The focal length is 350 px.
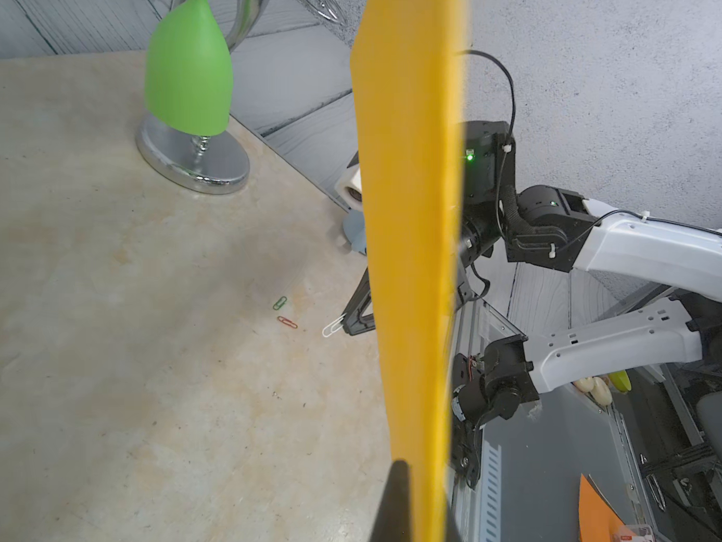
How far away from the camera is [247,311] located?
1.503ft

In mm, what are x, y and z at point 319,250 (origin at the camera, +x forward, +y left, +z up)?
(597, 64, 31)

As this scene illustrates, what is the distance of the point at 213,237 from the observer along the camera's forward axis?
499 mm

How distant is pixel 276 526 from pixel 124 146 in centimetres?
47.6

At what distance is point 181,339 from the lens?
39.8 centimetres

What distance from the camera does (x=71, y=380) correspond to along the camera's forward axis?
33.1 cm

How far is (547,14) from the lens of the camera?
0.518 m

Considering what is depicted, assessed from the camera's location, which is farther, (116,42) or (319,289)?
(116,42)

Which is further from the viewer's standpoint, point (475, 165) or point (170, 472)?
point (170, 472)

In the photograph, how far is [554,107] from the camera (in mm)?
571

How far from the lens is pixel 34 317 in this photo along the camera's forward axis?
1.134 ft

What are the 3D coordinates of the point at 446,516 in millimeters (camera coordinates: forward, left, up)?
(69, -18, -47)

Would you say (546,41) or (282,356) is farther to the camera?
(546,41)

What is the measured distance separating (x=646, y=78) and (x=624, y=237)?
1.258 feet

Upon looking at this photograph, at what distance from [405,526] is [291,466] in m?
0.350

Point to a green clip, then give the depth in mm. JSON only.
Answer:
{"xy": [280, 302], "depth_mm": 492}

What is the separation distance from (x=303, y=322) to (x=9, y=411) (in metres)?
0.273

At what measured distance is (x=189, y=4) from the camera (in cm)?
35.3
